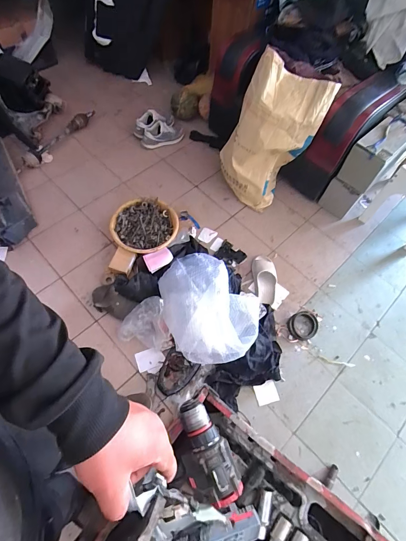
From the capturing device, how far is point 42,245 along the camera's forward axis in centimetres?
150.7

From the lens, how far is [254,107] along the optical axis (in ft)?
4.56

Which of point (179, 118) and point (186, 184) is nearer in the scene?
point (186, 184)

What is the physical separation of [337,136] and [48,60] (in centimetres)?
218.1

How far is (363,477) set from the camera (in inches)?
45.14

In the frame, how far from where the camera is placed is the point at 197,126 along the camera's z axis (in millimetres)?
1979

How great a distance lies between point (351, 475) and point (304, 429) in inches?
8.46

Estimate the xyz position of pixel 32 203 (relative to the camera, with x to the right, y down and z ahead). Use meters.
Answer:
(-0.893, -0.351, 1.581)

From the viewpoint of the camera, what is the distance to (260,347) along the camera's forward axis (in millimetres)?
1265

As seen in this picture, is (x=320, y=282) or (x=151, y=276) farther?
(x=320, y=282)

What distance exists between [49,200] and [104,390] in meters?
1.59

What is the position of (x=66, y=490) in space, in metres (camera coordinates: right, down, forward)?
(-0.406, 0.654, 0.908)

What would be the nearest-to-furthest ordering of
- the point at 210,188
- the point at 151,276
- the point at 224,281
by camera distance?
the point at 224,281, the point at 151,276, the point at 210,188

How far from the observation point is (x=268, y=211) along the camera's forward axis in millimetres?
1694

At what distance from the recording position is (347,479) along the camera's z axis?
112.6 cm

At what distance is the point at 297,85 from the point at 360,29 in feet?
1.84

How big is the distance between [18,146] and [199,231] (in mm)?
1200

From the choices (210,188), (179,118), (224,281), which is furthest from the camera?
(179,118)

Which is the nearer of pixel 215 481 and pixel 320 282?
pixel 215 481

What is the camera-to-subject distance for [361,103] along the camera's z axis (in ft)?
4.70

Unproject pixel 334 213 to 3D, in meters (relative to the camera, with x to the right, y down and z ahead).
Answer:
(0.752, -0.329, 1.733)

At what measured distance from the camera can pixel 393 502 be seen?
1123 mm

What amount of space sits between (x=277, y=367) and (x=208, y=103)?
168.2 centimetres
